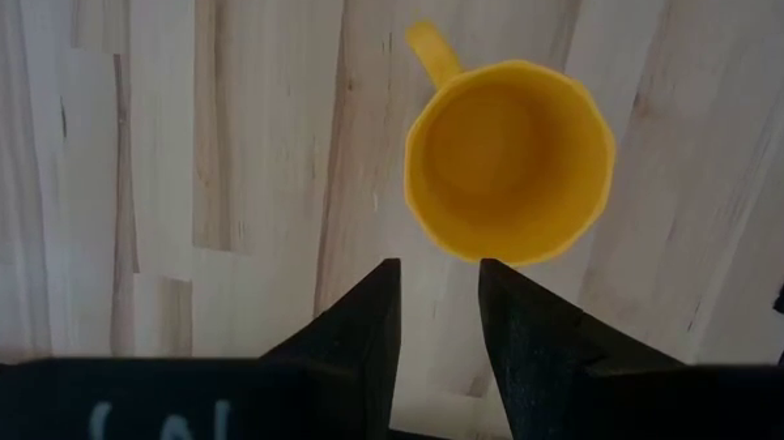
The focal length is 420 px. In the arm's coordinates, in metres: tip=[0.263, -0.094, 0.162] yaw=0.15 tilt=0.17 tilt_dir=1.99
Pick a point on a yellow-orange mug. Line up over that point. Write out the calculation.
Yellow-orange mug: pixel (511, 144)
Spot straight below the gripper: (439, 213)
Error right in the image ≈ 0.046 m
Error up in the image ≈ 0.030 m
Image right, in the arm's axes = (cos(yaw), sin(yaw)) = (cos(0.15), sin(0.15)) = (0.989, 0.149)
Image up, in the arm's axes = (-sin(yaw), cos(yaw)) = (-0.149, 0.989)
Move = error right × image right + error up × image up = 0.046 × (0.989, 0.149) + 0.030 × (-0.149, 0.989) = (0.041, 0.037) m
New position = tip + move = (0.263, -0.094) + (0.041, 0.037) = (0.304, -0.057) m
Length of the move = √(0.041² + 0.037²) = 0.055 m
Already lined up (within 0.02 m)? 0.055 ≥ 0.02, so no
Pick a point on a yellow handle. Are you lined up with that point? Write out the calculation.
Yellow handle: pixel (435, 54)
Spot straight below the gripper: (439, 213)
Error right in the image ≈ -0.002 m
Error up in the image ≈ 0.072 m
Image right, in the arm's axes = (cos(yaw), sin(yaw)) = (cos(0.15), sin(0.15)) = (0.989, 0.149)
Image up, in the arm's axes = (-sin(yaw), cos(yaw)) = (-0.149, 0.989)
Move = error right × image right + error up × image up = -0.002 × (0.989, 0.149) + 0.072 × (-0.149, 0.989) = (-0.013, 0.071) m
New position = tip + move = (0.263, -0.094) + (-0.013, 0.071) = (0.250, -0.023) m
Length of the move = √((-0.013)² + 0.071²) = 0.072 m
Lined up (within 0.02 m)? 0.072 ≥ 0.02, so no
